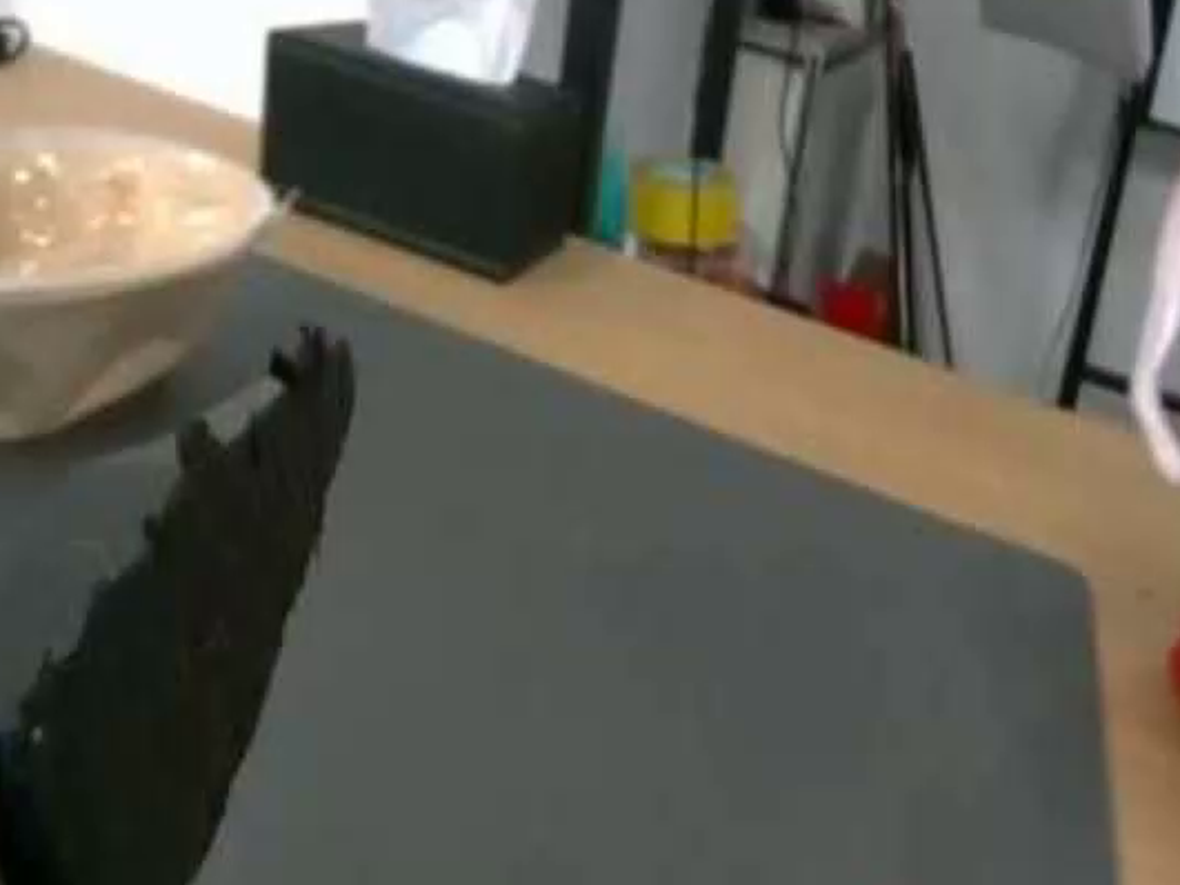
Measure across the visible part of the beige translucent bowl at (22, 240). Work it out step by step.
Actual span ≈ 13.8 cm
Endpoints: (11, 132), (44, 433)
Span in pixels = sqrt((44 - 11)^2 + (433 - 132)^2) = 303 px
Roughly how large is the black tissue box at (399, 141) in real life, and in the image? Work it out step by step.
Actual span ≈ 24.2 cm
Endpoints: (266, 99), (581, 200)
Span in pixels = sqrt((581 - 266)^2 + (200 - 99)^2) = 331 px
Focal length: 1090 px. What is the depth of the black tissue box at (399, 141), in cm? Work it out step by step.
Distance = focal length * actual span / span in pixels = 1090 * 24.2 / 331 = 79.7 cm
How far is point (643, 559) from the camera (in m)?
0.510
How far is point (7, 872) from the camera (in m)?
0.070
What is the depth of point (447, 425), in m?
0.577
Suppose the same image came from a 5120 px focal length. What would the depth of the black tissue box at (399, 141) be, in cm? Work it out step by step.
Distance = focal length * actual span / span in pixels = 5120 * 24.2 / 331 = 374.3 cm
